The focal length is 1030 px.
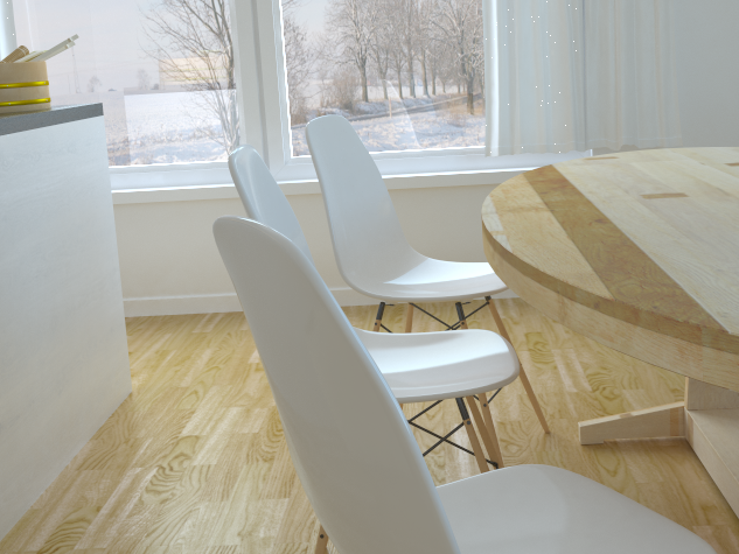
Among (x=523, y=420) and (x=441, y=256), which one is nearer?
(x=523, y=420)

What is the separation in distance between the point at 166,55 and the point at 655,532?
353 cm

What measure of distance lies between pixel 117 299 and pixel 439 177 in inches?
58.5

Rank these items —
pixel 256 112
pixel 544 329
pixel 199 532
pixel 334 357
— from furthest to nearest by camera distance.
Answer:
pixel 256 112 > pixel 544 329 > pixel 199 532 > pixel 334 357

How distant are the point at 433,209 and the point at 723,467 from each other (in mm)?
2158

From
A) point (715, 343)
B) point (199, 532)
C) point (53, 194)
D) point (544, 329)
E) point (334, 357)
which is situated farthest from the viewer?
point (544, 329)

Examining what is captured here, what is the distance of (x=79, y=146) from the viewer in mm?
3048

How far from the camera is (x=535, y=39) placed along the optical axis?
4.03 metres

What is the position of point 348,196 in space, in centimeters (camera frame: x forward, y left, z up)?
(272, 5, 21)

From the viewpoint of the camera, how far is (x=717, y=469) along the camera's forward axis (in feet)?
7.87

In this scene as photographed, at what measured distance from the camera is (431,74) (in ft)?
14.0

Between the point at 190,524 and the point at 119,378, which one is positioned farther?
the point at 119,378

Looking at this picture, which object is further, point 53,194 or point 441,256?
point 441,256

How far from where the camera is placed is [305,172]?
4367 mm

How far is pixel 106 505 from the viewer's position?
2585mm

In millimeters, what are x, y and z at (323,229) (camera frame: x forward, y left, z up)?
(4354, 191, 203)

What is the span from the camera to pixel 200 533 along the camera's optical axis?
2.40m

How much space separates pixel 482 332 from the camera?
212 cm

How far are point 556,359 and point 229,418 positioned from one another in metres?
1.11

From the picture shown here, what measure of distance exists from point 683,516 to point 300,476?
4.46 ft

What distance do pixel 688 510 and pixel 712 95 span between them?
91.0 inches

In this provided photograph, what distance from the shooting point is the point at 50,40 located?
14.2 ft

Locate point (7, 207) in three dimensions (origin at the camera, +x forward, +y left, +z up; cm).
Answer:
(253, 88, 17)
